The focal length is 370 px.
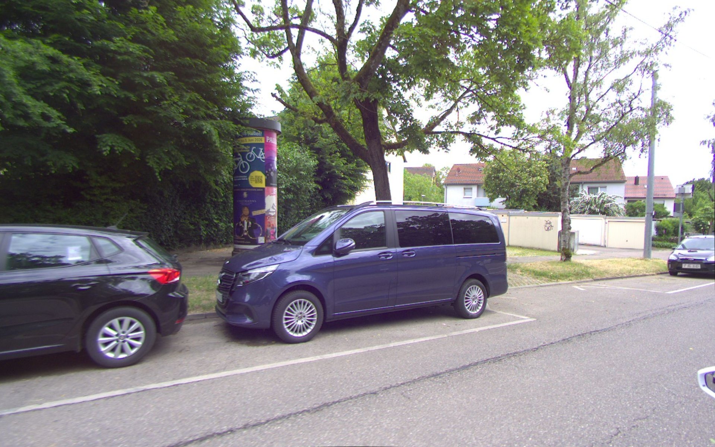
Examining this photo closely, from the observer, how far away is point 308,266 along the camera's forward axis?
4.84 meters

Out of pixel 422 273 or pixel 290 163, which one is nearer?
pixel 422 273

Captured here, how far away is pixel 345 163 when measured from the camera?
65.5 feet

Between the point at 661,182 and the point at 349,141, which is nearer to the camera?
the point at 349,141

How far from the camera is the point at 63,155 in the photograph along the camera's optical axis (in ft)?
25.3

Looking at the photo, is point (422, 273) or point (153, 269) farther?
point (422, 273)

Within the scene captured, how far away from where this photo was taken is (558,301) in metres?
8.03

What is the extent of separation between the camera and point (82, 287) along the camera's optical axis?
3.68 meters

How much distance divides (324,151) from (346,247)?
51.7ft

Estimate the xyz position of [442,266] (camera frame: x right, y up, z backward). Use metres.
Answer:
(1.33, -0.63, -5.95)

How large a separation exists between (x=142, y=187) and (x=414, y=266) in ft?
27.7

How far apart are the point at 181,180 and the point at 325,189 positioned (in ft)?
30.7

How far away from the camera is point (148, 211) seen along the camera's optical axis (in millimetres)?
10939

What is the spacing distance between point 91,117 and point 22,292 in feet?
21.2

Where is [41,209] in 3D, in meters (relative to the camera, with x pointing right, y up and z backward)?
(-7.64, 0.38, -8.80)

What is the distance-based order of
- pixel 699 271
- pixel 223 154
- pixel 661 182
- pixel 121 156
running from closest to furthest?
pixel 121 156 < pixel 223 154 < pixel 699 271 < pixel 661 182

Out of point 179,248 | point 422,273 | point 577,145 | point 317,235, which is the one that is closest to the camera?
point 317,235

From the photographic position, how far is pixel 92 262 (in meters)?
3.79

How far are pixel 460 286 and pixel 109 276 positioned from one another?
503 cm

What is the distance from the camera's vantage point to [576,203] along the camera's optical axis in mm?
36617

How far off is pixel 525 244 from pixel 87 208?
844 inches

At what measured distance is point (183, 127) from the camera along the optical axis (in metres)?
9.24

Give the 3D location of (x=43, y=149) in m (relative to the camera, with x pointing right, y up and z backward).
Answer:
(-6.79, 1.58, -7.87)
